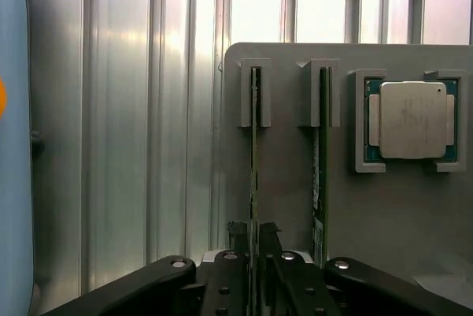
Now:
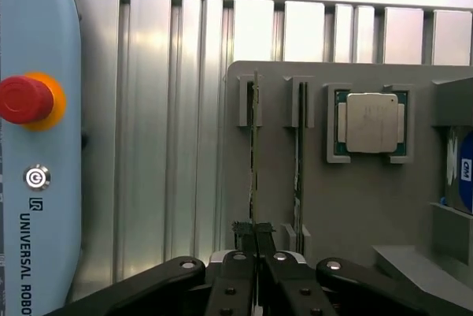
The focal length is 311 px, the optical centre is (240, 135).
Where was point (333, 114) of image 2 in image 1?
[362, 109]
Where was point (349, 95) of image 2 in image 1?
[383, 85]
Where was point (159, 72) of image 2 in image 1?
[136, 58]
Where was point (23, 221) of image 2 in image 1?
out of view
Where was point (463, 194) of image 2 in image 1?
out of view
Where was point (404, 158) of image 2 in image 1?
[455, 165]
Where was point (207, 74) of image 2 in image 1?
[198, 61]
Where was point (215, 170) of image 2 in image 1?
[210, 184]
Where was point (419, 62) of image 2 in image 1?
[467, 42]
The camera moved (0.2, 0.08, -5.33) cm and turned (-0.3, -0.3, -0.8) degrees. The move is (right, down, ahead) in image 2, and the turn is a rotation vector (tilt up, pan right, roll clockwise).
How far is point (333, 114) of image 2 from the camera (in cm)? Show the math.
Same point in image 1: (362, 109)
Lens distortion: small
Corrected for the turn = (362, 109) rotated by (0.3, 0.3, 0.8) degrees = (364, 109)
Shift in x = 364 - 333 = 31 px
Pixels from centre = 364 - 240 = 124 px
Depth = (focal length * move right - pixels from centre * move ahead) / shift = (311 * 0.2 - 124 * (-5.33)) / 31 = (62.2 - (-660.92)) / 31 = 723.12 / 31 = 23.3 cm
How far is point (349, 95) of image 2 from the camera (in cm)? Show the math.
Same point in image 1: (383, 85)
Lens distortion: small
Corrected for the turn = (383, 85) rotated by (0.3, 0.3, 0.8) degrees = (386, 85)
Shift in x = 386 - 349 = 37 px
Pixels from centre = 386 - 240 = 146 px
Depth = (focal length * move right - pixels from centre * move ahead) / shift = (311 * 0.2 - 146 * (-5.33)) / 37 = (62.2 - (-778.18)) / 37 = 840.38 / 37 = 22.7 cm
